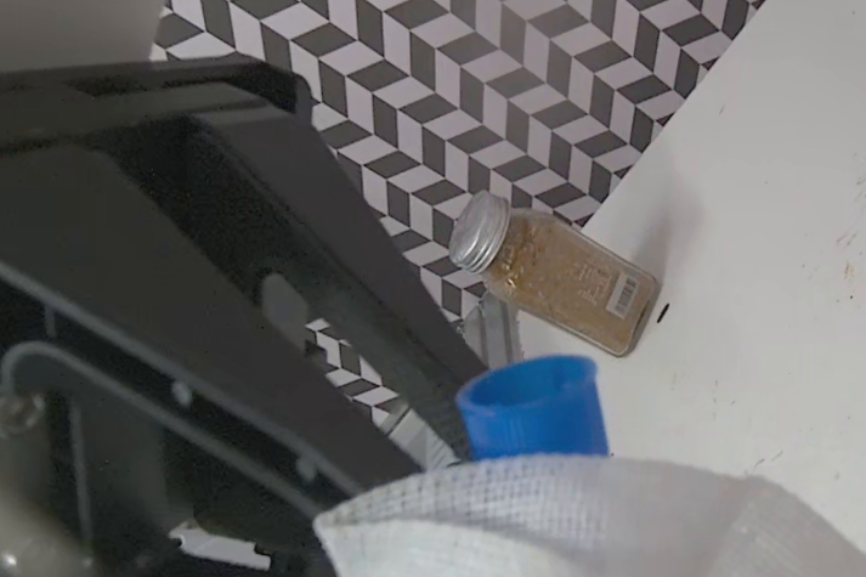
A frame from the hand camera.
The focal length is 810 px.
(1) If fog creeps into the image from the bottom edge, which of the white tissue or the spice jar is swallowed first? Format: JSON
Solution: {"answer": "the white tissue"}
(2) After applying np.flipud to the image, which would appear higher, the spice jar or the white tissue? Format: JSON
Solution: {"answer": "the white tissue"}
